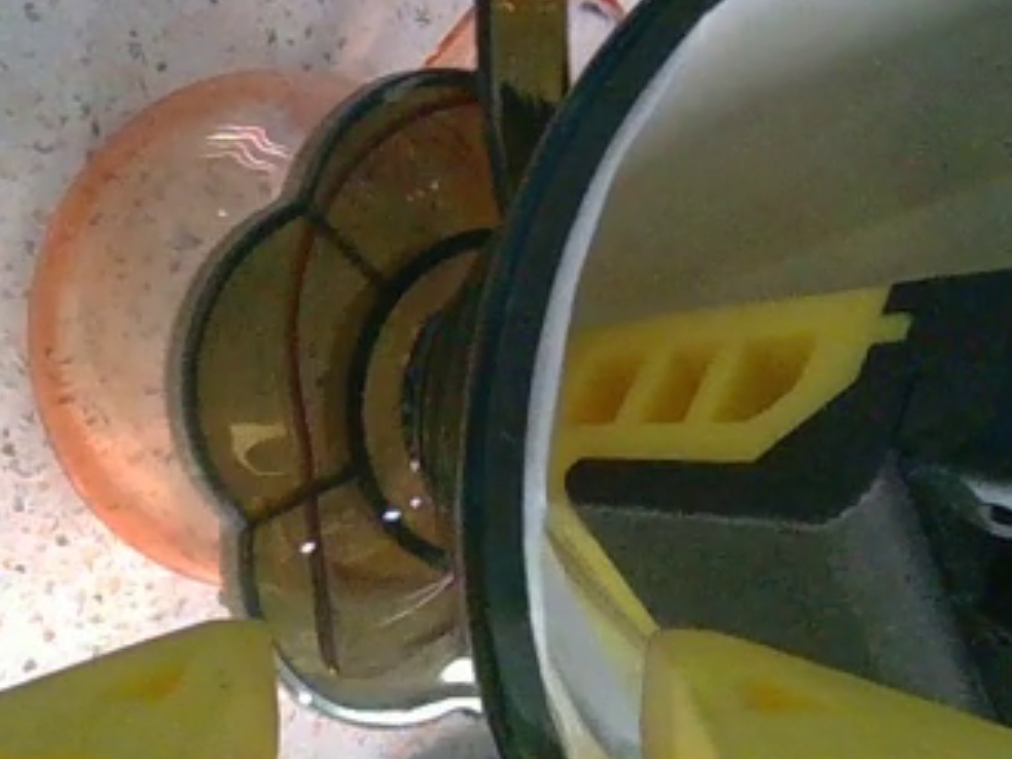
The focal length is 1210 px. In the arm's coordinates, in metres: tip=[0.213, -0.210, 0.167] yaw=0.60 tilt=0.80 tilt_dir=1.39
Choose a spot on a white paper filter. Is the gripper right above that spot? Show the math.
White paper filter: at (843, 94)
Going straight down, the gripper lands at: (457, 689)
Error right in the picture: about 0.046 m
Error up in the picture: about 0.052 m
Picture right, in the arm's axes = (cos(yaw), sin(yaw)) = (cos(0.60), sin(0.60)) = (0.825, 0.565)
Picture up, in the arm's axes = (-sin(yaw), cos(yaw)) = (-0.565, 0.825)
Move = error right * picture right + error up * picture up = 0.046 * (0.825, 0.565) + 0.052 * (-0.565, 0.825) = (0.009, 0.069) m
Goal = tip + move = (0.213, -0.210) + (0.009, 0.069) = (0.222, -0.141) m
Distance to move = sqrt(0.009^2 + 0.069^2) = 0.070 m
Lined up (within 0.02 m)? 0.070 >= 0.02, so no
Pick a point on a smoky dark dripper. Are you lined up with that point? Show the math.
Smoky dark dripper: at (350, 313)
Going straight down, the gripper lands at: (457, 689)
Error right in the picture: about 0.028 m, after correcting for the viewing angle (in raw pixels, the point is left of the landing spot)
Error up in the picture: about 0.030 m
Picture right, in the arm's axes = (cos(yaw), sin(yaw)) = (cos(0.60), sin(0.60)) = (0.825, 0.565)
Picture up, in the arm's axes = (-sin(yaw), cos(yaw)) = (-0.565, 0.825)
Move = error right * picture right + error up * picture up = 0.028 * (0.825, 0.565) + 0.030 * (-0.565, 0.825) = (0.006, 0.041) m
Goal = tip + move = (0.213, -0.210) + (0.006, 0.041) = (0.219, -0.169) m
Distance to move = sqrt(0.006^2 + 0.041^2) = 0.041 m
Lined up (within 0.02 m)? 0.041 >= 0.02, so no
